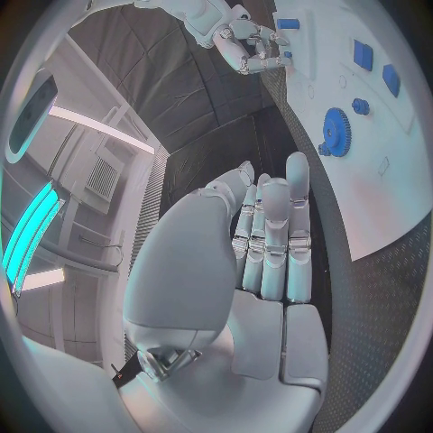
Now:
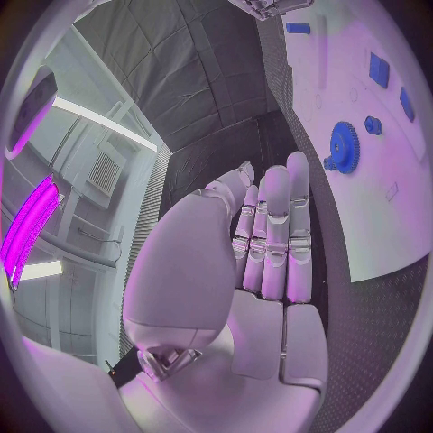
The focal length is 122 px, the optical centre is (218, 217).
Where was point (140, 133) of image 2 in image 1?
[136, 136]
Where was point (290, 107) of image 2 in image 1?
[285, 100]
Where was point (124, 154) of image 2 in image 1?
[122, 159]
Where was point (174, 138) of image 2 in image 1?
[171, 139]
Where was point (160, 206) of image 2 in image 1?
[159, 207]
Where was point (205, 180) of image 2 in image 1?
[203, 180]
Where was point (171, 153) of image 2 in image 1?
[169, 155]
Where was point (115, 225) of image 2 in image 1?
[116, 229]
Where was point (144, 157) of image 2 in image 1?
[142, 160]
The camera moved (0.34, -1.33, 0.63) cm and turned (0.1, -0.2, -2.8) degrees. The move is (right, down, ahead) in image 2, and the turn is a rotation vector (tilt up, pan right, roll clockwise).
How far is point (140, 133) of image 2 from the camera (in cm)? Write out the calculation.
In image 1: (136, 136)
Lens distortion: too large to triangulate
Depth ≈ 189.8 cm
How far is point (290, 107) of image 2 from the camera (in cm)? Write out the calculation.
In image 1: (285, 100)
Lens distortion: too large to triangulate
Depth ≈ 27.2 cm
